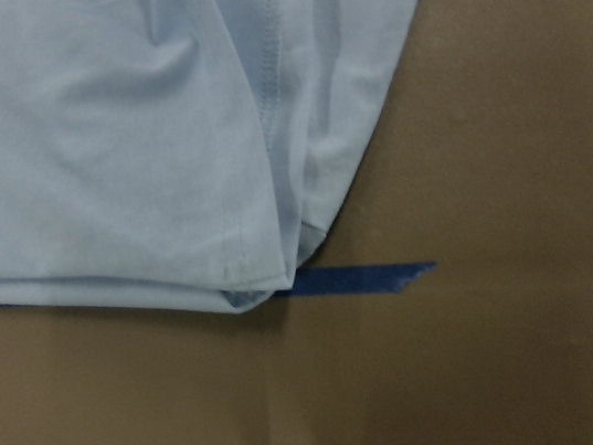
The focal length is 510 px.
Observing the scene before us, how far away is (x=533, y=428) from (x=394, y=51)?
0.145 m

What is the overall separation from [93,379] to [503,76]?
0.193 meters

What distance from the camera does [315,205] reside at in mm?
190

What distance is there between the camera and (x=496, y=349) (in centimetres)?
18.0

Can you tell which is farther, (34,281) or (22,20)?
(22,20)

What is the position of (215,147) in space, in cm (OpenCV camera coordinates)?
(-3.2, -2.9, 19.9)

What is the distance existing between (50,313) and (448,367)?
151 millimetres

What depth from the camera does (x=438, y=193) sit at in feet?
0.625

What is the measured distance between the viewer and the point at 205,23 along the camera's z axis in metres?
0.210

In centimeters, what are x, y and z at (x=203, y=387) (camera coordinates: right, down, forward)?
(-3.4, 6.0, 18.5)

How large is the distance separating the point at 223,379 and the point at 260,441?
2.5cm

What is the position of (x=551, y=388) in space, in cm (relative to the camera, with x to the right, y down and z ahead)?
(8.6, 5.6, 17.6)

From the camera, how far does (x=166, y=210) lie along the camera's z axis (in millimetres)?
194

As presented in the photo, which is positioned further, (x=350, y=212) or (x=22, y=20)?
(x=22, y=20)

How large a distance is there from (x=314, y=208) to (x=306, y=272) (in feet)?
0.079

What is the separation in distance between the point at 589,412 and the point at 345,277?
0.091 meters

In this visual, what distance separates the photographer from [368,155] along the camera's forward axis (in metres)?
0.196

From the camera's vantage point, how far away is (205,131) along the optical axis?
0.200 meters

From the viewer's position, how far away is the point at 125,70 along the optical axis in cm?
20.8

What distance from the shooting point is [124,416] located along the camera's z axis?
18.7 centimetres

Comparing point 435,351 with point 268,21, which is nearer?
point 435,351
